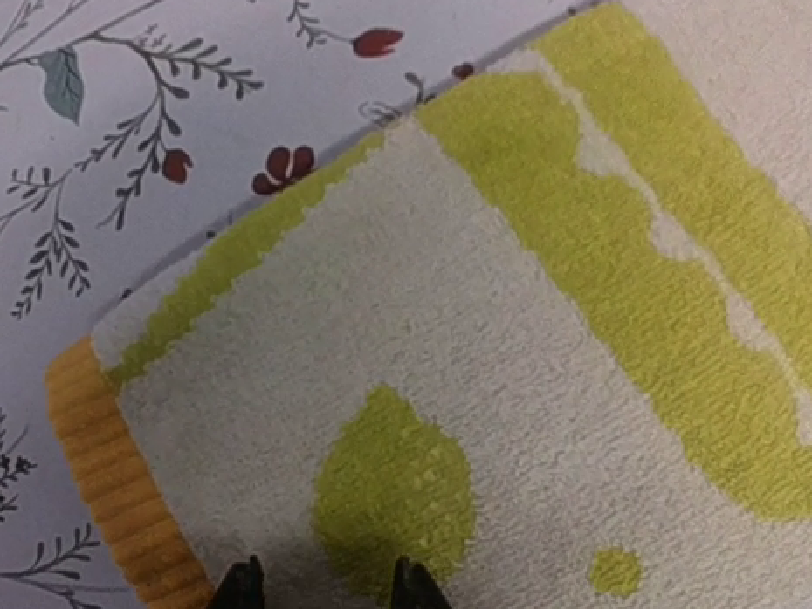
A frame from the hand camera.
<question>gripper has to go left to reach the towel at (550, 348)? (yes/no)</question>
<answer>No</answer>
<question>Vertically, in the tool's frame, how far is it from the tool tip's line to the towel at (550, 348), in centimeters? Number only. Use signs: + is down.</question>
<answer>-3.5</answer>
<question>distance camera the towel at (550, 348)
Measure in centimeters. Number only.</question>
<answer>9.8</answer>
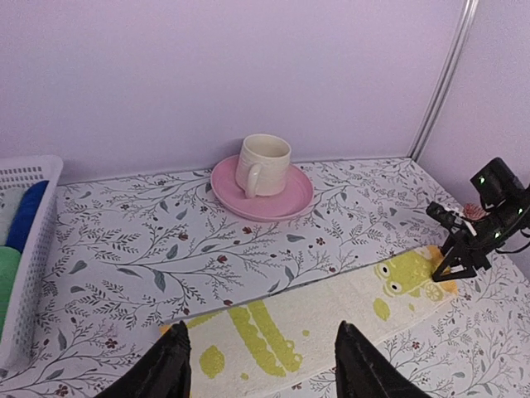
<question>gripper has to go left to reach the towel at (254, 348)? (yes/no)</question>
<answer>Yes</answer>
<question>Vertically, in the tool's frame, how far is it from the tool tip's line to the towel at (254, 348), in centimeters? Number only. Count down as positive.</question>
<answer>+21.5</answer>
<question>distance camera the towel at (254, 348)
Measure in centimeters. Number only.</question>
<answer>31.0</answer>
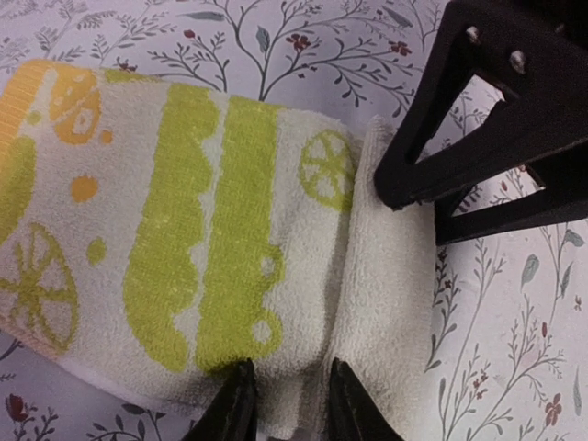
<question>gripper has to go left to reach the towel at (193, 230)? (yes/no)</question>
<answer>Yes</answer>
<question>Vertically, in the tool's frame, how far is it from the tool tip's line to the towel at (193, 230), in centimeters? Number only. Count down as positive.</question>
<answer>-3.8</answer>
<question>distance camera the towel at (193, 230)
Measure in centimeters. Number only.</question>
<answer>10.3</answer>
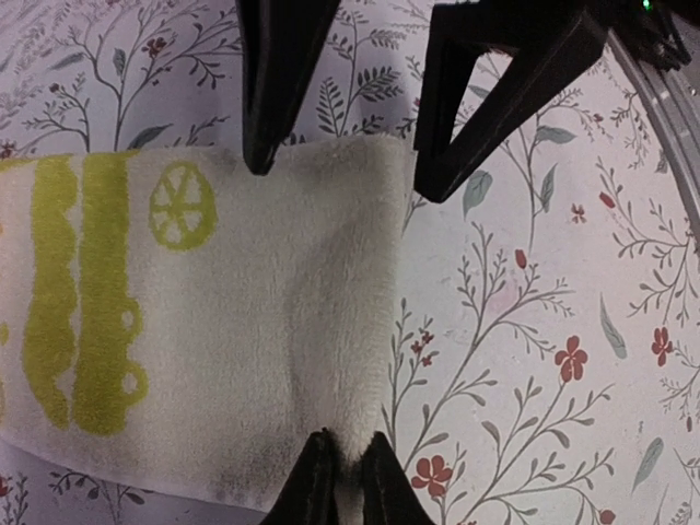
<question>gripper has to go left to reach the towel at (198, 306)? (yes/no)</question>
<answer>Yes</answer>
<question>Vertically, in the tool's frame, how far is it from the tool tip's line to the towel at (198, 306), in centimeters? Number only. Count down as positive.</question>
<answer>-2.1</answer>
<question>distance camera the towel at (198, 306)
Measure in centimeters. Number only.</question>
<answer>11.9</answer>
